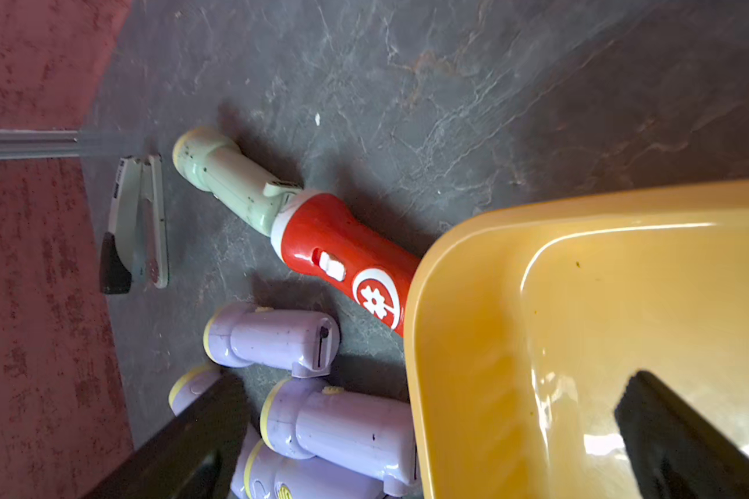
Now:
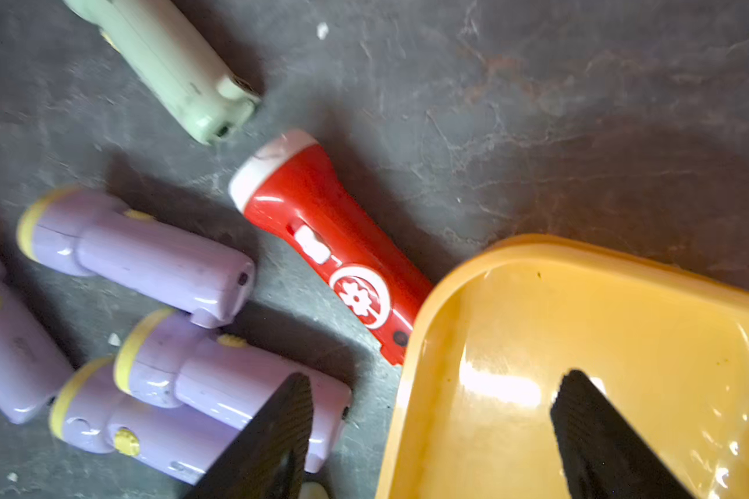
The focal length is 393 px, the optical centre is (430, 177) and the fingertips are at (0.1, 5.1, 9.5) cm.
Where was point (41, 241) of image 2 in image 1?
[213, 345]
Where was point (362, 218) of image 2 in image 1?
[369, 236]
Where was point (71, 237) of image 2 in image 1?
[225, 336]
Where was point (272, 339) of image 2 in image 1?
[365, 382]
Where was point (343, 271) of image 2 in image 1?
[357, 279]
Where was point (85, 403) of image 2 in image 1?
[259, 466]
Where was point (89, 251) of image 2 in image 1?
[235, 343]
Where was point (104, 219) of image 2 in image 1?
[241, 318]
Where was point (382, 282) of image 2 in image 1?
[387, 276]
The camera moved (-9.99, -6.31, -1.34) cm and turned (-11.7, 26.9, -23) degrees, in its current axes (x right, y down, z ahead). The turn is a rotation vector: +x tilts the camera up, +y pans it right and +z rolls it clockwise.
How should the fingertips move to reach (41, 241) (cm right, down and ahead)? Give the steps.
Same point in image 1: (213, 345)
Lens distortion: small
Corrected for the turn = (213, 345) rotated by (11.7, -26.9, 23) degrees = (-189, 131)
Parallax in x = -189 - 41 = -230 px
Pixels from centre = -189 - 430 = -619 px
Depth = (focal length * move right - pixels from centre * move ahead) / parallax = (393 * (-9.99) - (-619) * (-1.34)) / (-230) = (-3926.07 - 829.46) / (-230) = -4755.53 / (-230) = 20.7 cm
Right of the camera ≈ -20.6 cm
Down from the camera ≈ 3.2 cm
Offset = (right, down, depth) - fingertips = (-20.6, 3.2, 20.7) - (0.1, 5.1, 9.5) = (-20.7, -1.9, 11.2) cm
Between the fingers? no
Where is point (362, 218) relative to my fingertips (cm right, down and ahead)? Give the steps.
Same point in image 1: (369, 236)
Lens distortion: small
Corrected for the turn = (369, 236) rotated by (11.7, -26.9, 23) degrees = (147, 82)
Parallax in x = 147 - 362 = -215 px
Pixels from centre = 147 - 430 = -283 px
Depth = (focal length * move right - pixels from centre * move ahead) / parallax = (393 * (-9.99) - (-283) * (-1.34)) / (-215) = (-3926.07 - 379.22) / (-215) = -4305.29 / (-215) = 20.0 cm
Right of the camera = (x - centre x) * depth / focal length = (362 - 430) * 20.0 / 393 = -3.5 cm
Down from the camera = (y - centre y) * depth / focal length = (218 - 177) * 20.0 / 393 = 2.1 cm
Offset = (right, down, depth) - fingertips = (-3.5, 2.1, 20.0) - (0.1, 5.1, 9.5) = (-3.6, -3.0, 10.5) cm
Between the fingers? no
